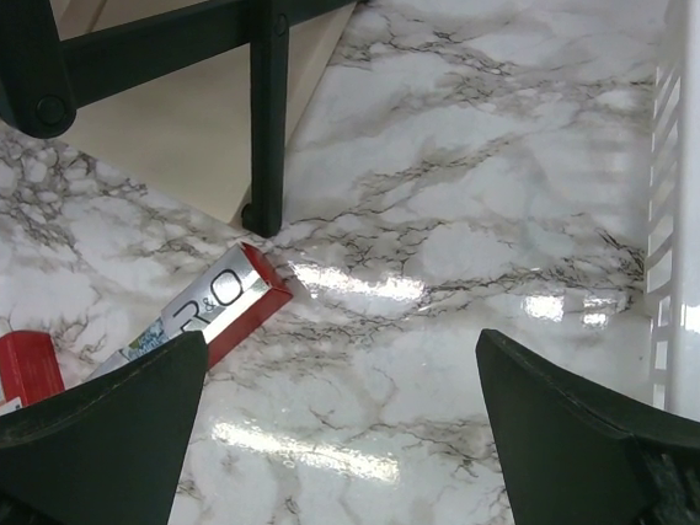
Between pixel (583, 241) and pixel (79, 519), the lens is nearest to pixel (79, 519).
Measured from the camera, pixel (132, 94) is 43.2 cm away.
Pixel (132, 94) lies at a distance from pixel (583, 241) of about 39.2 cm.
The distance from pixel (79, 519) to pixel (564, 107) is 37.0 cm.
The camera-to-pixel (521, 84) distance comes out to 36.1 cm.
